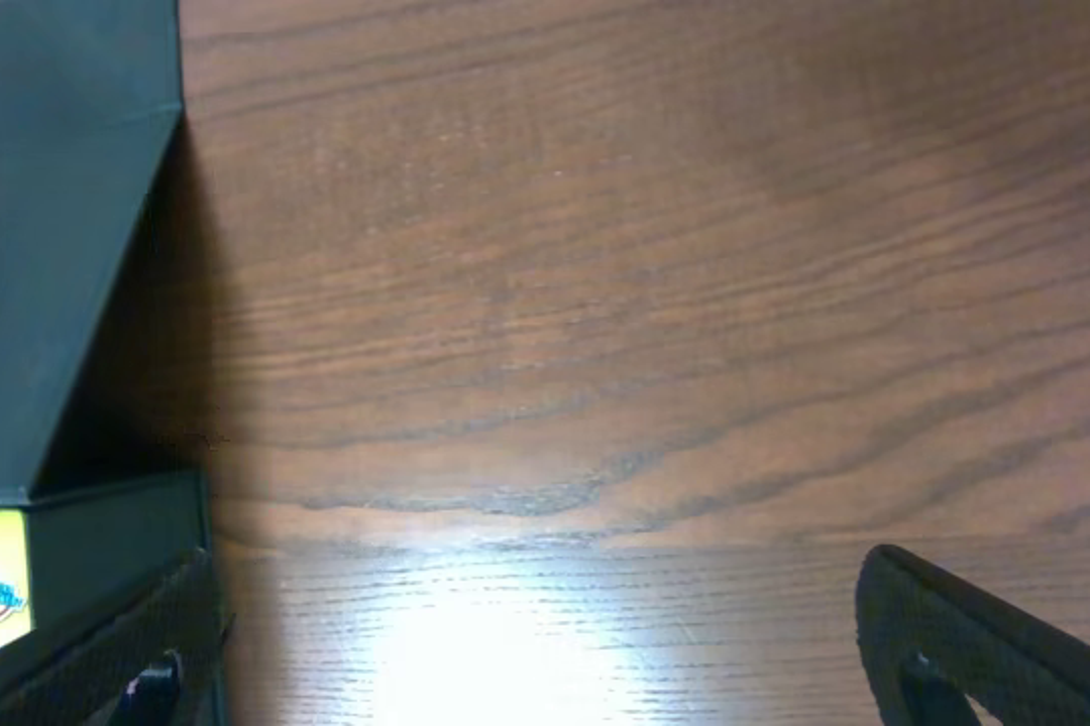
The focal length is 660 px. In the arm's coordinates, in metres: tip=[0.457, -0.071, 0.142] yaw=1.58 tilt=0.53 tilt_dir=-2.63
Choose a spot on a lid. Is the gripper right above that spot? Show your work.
Lid: pixel (35, 81)
Spot straight below the gripper: (642, 466)
Error right in the picture ~ -0.300 m
Error up in the picture ~ 0.179 m
Picture right, in the arm's axes = (cos(yaw), sin(yaw)) = (cos(1.58), sin(1.58)) = (-0.009, 1.000)
Picture up, in the arm's axes = (-sin(yaw), cos(yaw)) = (-1.000, -0.009)
Move = error right * picture right + error up * picture up = -0.300 * (-0.009, 1.000) + 0.179 * (-1.000, -0.009) = (-0.176, -0.302) m
Goal = tip + move = (0.457, -0.071) + (-0.176, -0.302) = (0.281, -0.373) m
Distance to move = sqrt((-0.176)**2 + (-0.302)**2) = 0.350 m
Lined up (within 0.02 m)? 0.350 >= 0.02, so no
